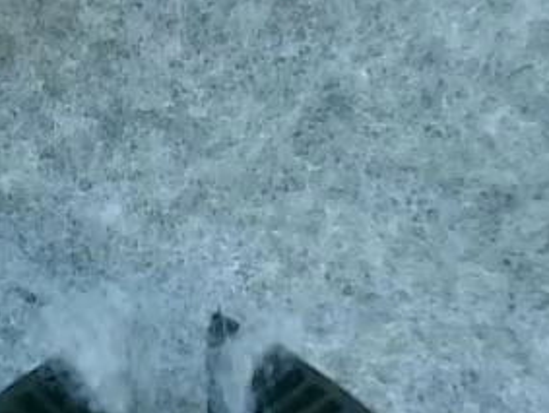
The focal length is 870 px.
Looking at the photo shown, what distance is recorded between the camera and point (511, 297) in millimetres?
135

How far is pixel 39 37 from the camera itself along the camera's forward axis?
134mm

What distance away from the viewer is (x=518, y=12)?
13.6cm

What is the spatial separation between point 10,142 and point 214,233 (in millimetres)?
35

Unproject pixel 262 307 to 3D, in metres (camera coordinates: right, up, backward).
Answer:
(-0.002, -0.015, -0.134)

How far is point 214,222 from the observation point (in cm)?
13.4

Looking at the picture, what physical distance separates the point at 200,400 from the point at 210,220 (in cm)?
2.8

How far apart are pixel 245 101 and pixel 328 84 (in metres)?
0.013

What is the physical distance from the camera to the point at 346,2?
0.135m

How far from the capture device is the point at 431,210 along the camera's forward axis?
135mm

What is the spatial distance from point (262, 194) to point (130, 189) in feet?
0.067

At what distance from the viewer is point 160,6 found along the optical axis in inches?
5.31

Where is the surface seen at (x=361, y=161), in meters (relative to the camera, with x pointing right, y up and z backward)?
(0.013, 0.007, -0.135)

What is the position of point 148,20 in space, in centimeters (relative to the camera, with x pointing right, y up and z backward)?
(-1.9, 2.9, -13.5)

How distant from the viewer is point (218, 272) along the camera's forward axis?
0.134 meters

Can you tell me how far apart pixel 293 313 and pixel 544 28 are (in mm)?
56

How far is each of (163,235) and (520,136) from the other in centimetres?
5.5

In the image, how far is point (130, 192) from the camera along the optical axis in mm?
134
